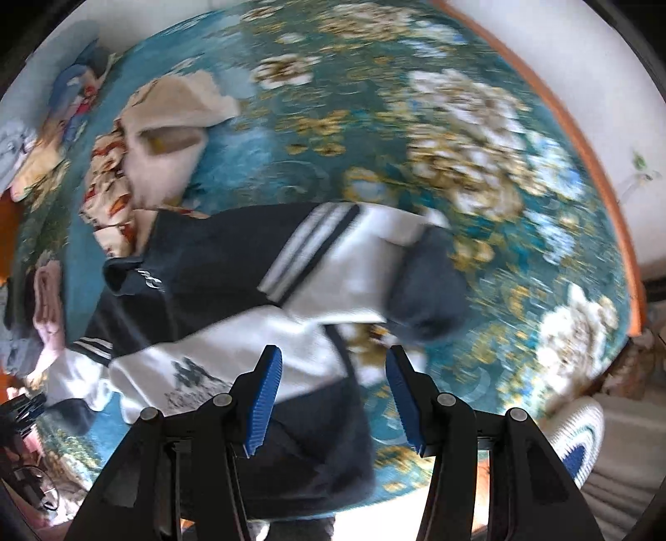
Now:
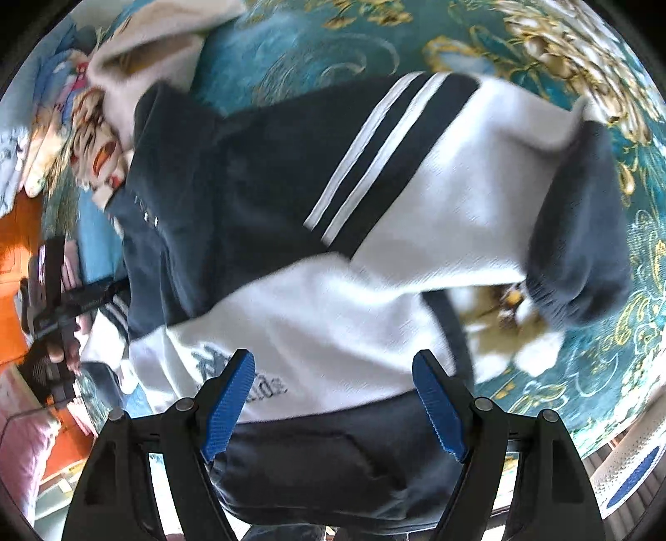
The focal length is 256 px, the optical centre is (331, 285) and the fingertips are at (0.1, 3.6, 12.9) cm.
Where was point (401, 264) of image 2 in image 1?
[312, 310]
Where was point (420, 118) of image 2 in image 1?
[326, 231]
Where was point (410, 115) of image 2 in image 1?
[320, 229]
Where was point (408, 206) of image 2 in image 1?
[317, 278]
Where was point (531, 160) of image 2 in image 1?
[393, 251]
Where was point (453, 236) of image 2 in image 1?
[343, 294]
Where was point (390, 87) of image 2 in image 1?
[311, 212]
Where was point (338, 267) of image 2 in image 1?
[274, 312]
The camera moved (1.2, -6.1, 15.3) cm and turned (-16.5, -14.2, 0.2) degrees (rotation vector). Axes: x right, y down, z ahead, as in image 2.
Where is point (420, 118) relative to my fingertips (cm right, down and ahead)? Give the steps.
Match in image 1: (326, 231)
Lens distortion: too large to triangulate
Depth ≈ 12.7 cm
Right of the camera ≈ 5.5 cm
Down from the camera ≈ -10.4 cm
From the fingertips = (right, down, depth) - fingertips = (5.5, -10.4, 12.7) - (0.1, 3.6, 12.9) = (5.4, -14.0, -0.2) cm
Between the fingers? no
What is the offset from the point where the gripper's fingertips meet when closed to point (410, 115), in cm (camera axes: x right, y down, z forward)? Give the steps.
Match in image 1: (320, 229)
Lens distortion: too large to triangulate
Depth ≈ 12.8 cm
Right of the camera ≈ 4.9 cm
Down from the camera ≈ -10.6 cm
From the fingertips = (right, down, depth) - fingertips = (4.9, -10.6, 12.8) - (0.1, 3.6, 12.9) = (4.8, -14.2, -0.1) cm
Between the fingers? no
